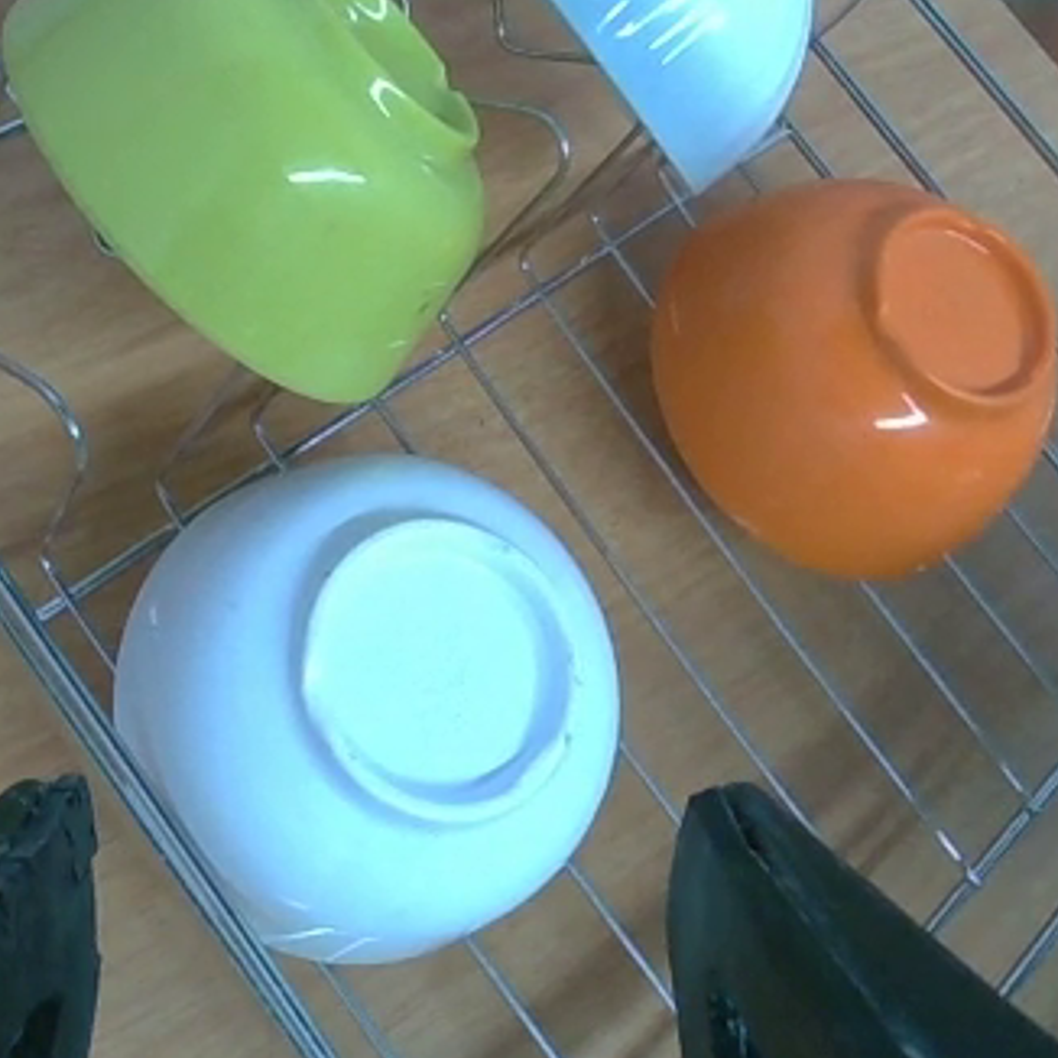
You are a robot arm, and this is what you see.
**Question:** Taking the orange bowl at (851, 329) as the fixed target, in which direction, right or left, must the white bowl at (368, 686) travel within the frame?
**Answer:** right

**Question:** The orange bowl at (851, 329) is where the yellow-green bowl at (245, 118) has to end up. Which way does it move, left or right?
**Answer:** right

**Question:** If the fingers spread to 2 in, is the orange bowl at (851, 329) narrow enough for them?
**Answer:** No.

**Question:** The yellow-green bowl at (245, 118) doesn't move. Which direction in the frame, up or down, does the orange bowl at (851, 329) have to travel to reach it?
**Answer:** up

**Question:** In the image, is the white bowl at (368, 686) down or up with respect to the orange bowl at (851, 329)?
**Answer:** down

